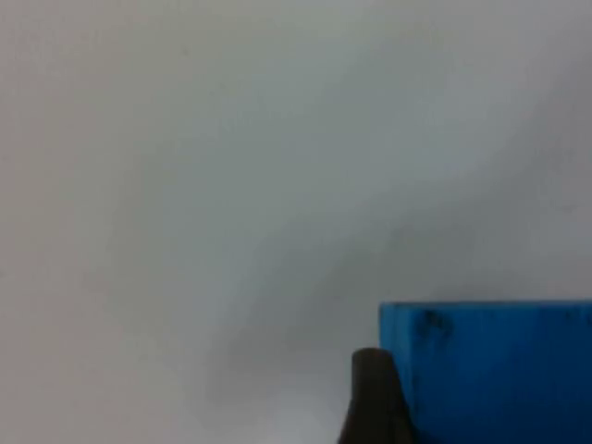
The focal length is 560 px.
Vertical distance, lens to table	6.6 inches
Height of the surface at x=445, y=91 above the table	0.0 inches
